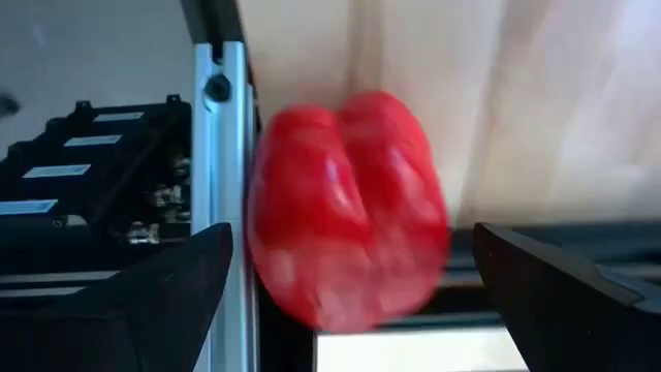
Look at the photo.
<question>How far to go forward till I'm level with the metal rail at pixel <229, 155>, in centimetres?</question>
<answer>3.4 centimetres or so.</answer>
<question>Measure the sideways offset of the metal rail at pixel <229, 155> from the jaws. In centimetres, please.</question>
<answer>Around 5.1 centimetres left.</answer>
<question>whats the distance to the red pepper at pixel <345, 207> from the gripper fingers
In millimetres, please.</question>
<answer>My estimate: 15 millimetres.</answer>
